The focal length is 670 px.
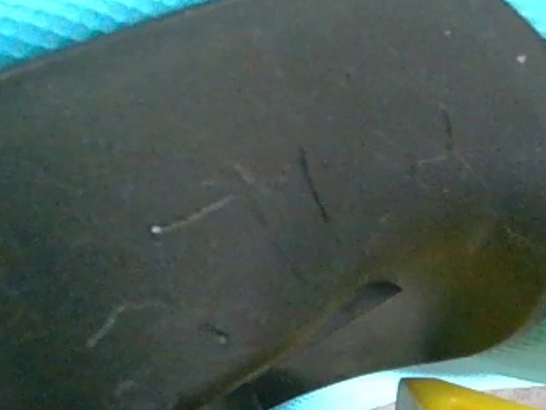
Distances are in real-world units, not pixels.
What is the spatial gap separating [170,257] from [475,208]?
3.1 centimetres

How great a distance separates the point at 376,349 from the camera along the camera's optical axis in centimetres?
8.6

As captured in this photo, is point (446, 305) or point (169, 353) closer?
point (169, 353)

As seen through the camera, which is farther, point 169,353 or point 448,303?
point 448,303

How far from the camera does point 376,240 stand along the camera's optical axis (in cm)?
6.2

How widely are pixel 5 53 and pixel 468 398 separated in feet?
0.22

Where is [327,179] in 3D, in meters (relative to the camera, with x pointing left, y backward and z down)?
(-0.005, -0.059, -0.002)

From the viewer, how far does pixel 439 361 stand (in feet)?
0.31

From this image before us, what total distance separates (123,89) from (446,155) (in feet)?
0.10

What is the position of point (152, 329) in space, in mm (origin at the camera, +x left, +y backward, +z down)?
(10, -54, 10)

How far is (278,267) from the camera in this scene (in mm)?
58

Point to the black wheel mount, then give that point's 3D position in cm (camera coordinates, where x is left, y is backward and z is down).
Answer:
(153, 250), at (1.0, -5.4, 0.4)

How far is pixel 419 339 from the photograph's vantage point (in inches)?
3.35

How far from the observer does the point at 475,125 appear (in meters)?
0.07

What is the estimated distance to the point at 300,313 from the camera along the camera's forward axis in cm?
5.9

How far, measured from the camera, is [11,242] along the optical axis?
5.1 centimetres
